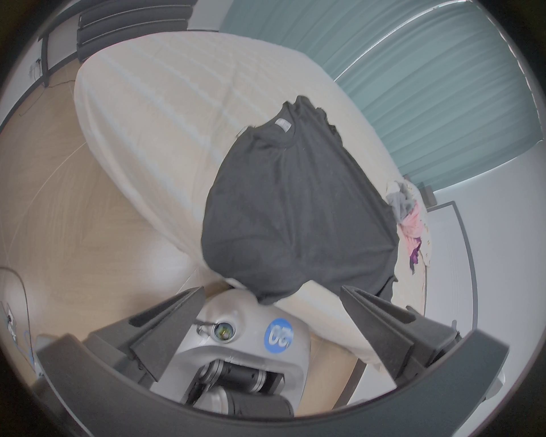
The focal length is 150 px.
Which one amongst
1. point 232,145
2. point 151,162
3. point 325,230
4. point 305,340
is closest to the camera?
point 151,162

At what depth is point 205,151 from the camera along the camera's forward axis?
7.14 inches

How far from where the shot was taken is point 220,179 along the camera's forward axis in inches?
7.19

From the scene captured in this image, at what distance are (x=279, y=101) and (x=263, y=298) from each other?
42.5 cm

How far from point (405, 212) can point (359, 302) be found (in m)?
0.724

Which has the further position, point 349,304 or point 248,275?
point 248,275

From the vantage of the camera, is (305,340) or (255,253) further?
(305,340)

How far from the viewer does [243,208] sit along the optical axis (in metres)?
0.185

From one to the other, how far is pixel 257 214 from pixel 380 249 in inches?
15.50

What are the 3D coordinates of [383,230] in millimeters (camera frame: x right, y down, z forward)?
(366, 41, 418)

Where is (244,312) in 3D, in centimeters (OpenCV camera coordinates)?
(-6.5, 21.7, 30.1)

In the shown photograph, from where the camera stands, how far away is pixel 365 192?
15.56 inches

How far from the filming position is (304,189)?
10.07 inches

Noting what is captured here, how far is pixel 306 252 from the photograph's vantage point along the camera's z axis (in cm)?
21.7

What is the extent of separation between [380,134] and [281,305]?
183.5 centimetres

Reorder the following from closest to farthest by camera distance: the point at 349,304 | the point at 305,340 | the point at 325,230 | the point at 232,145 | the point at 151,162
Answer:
the point at 349,304 < the point at 151,162 < the point at 232,145 < the point at 325,230 < the point at 305,340

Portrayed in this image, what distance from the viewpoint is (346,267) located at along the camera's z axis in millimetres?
262

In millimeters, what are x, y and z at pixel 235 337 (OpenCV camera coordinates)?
(-82, 262, 266)

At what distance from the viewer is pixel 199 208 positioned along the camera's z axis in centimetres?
17.1

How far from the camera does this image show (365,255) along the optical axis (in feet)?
1.044

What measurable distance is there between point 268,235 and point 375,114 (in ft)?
5.773

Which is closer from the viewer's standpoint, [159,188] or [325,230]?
[159,188]

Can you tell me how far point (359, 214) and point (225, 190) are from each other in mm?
333
